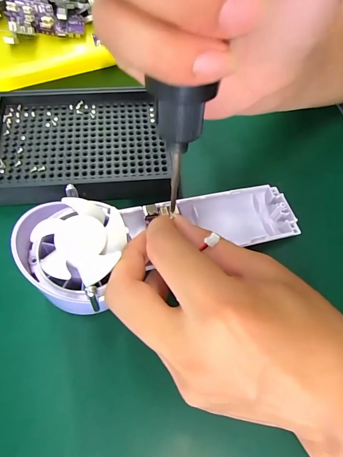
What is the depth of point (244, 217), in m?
0.17
